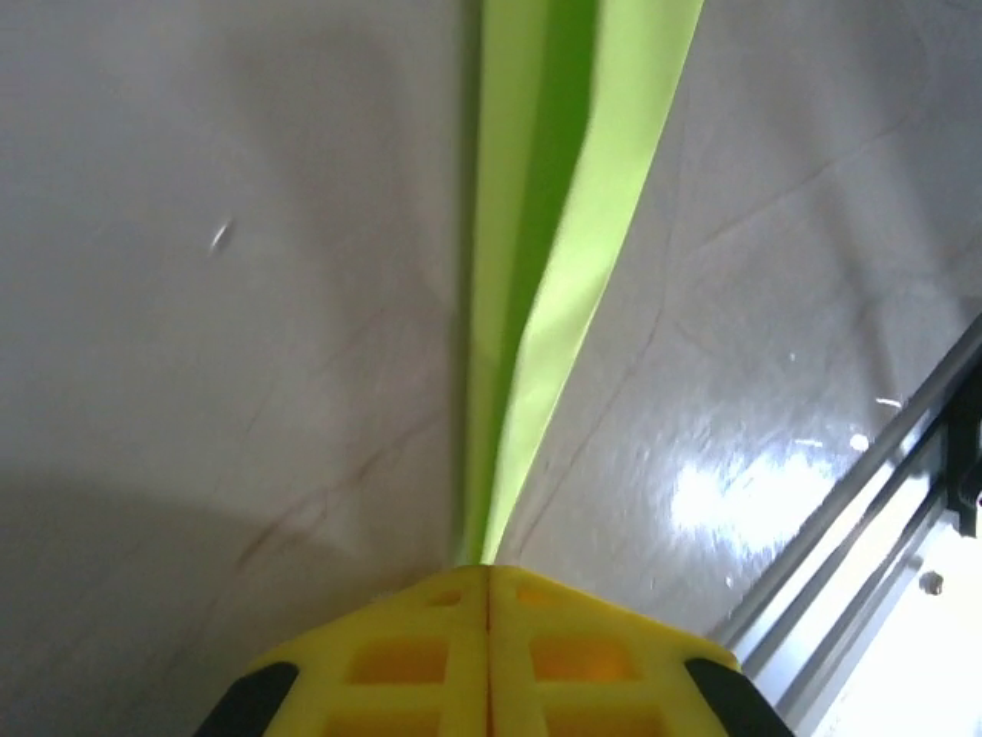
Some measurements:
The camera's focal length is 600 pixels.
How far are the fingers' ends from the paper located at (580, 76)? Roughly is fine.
The paper located at (580, 76) is 0.08 metres away.
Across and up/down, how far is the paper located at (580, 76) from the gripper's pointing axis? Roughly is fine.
Move the gripper 0.01 metres to the right and 0.07 metres up.
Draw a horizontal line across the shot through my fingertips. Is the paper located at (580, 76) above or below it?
In the shot, the paper located at (580, 76) is above the fingertips.
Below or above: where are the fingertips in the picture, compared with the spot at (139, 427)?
The fingertips appear below the spot at (139, 427) in the picture.
